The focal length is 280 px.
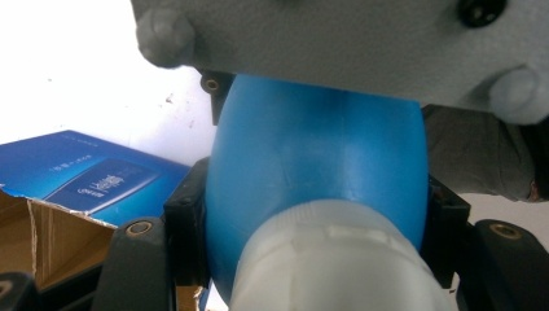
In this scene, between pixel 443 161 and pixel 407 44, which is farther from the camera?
pixel 443 161

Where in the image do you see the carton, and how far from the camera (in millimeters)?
(84, 178), 276 millimeters

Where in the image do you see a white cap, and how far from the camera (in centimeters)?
(336,258), 4.9 centimeters

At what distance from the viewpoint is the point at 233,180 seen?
73 mm

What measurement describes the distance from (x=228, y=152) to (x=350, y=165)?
3.2cm

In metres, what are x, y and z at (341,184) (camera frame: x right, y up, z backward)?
(0.016, -0.007, -0.066)

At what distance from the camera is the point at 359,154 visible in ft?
0.23

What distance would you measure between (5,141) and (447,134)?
2.177ft

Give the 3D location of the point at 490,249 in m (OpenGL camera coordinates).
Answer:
(0.049, -0.021, -0.063)

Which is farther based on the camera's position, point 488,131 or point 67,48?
point 488,131

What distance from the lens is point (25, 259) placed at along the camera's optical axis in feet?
0.92

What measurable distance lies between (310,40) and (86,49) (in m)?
0.39

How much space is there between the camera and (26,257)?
0.28 metres

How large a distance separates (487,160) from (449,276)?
46.6cm

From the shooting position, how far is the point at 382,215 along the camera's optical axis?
0.07 metres

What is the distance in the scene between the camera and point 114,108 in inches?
14.30

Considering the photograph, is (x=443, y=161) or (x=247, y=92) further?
(x=443, y=161)

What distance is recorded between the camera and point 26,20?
0.34 metres

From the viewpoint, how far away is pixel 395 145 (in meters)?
0.07
